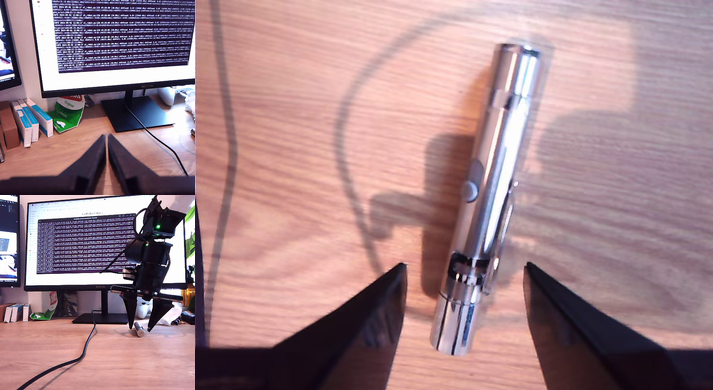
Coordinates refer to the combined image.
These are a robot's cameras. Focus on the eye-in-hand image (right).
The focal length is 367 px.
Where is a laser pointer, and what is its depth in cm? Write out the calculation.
Location: (483, 198)
Edge pixels: (452, 354), (524, 43)
Span in pixels = √((524 - 452)² + (354 - 43)²) = 319 px
Physical span ≈ 11.3 cm
Depth = focal length · physical span / span in pixels = 367 · 11.3 / 319 = 13.0 cm
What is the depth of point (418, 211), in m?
0.146
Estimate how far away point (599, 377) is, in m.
0.076
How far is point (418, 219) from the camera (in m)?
0.147
